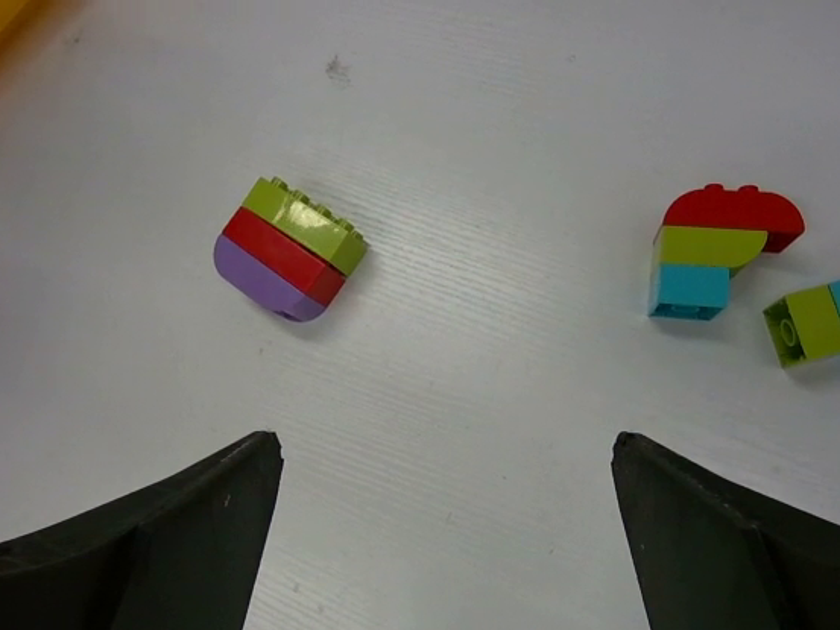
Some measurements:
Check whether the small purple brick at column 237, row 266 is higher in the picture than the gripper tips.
Yes.
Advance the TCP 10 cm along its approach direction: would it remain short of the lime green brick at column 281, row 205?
yes
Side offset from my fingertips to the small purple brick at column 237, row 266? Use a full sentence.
Lining my fingers up with the small purple brick at column 237, row 266 takes a sideways move of 11.1 cm to the left.
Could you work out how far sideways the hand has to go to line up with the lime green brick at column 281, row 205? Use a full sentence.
The side-to-side move that centers the gripper on the lime green brick at column 281, row 205 is 8.8 cm to the left.
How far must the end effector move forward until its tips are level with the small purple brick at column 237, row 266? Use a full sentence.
Counting only the direction the gripper points, the small purple brick at column 237, row 266 is ahead of the jaw tips by 16.6 cm.
